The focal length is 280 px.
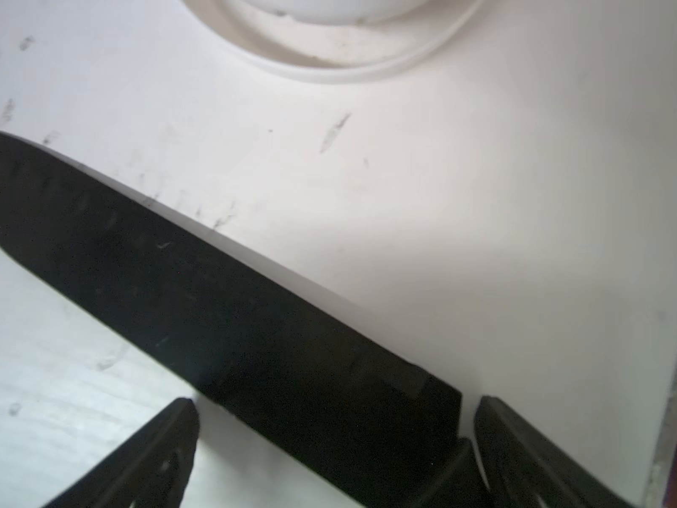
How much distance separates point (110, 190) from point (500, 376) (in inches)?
5.84

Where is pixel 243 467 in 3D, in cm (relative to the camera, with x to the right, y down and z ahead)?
(-3.2, 6.7, 9.5)

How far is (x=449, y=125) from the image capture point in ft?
0.334

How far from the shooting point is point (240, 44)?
0.321 feet

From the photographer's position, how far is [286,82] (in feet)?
0.333

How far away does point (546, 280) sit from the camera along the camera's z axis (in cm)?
10.0

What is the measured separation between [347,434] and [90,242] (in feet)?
0.348

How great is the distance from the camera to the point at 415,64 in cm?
10.2

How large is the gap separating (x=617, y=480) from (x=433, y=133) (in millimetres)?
126

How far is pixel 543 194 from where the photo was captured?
0.101 metres

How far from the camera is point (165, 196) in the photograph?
0.328 feet

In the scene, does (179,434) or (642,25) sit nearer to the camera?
(179,434)

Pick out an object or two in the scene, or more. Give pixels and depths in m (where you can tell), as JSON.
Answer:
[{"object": "knife", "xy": [191, 286], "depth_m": 0.096}, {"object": "white pot", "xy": [343, 7]}]

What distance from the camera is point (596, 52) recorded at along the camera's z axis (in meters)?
0.104

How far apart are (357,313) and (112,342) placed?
86 millimetres

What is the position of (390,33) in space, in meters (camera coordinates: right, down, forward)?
(0.017, -0.069, 0.096)
